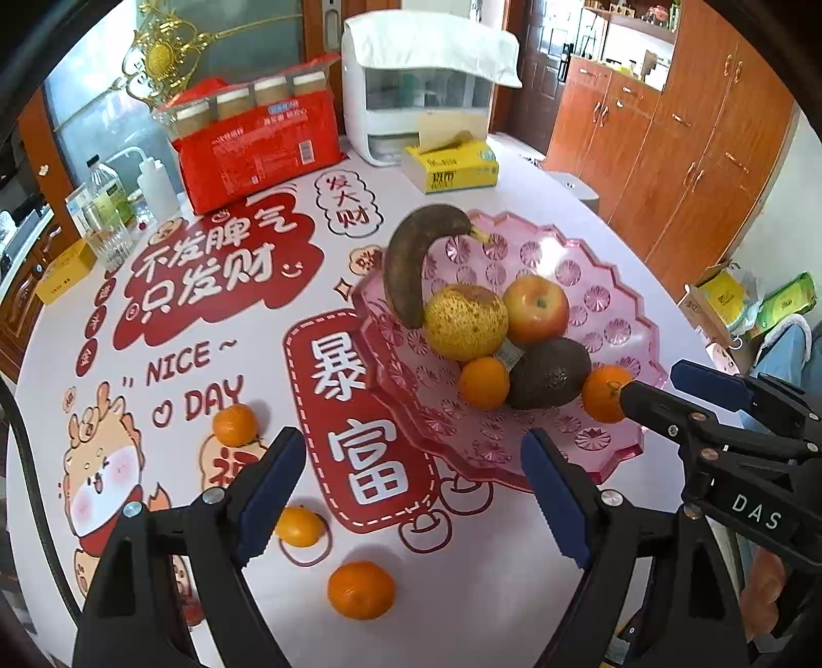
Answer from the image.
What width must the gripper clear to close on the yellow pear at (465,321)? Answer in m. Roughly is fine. 0.07 m
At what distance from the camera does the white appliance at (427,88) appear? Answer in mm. 395 mm
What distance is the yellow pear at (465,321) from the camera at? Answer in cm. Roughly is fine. 24 cm
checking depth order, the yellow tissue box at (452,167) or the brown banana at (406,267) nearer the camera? the brown banana
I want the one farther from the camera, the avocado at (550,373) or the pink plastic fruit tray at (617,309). the pink plastic fruit tray
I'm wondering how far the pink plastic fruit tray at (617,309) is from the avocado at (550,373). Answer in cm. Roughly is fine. 12 cm
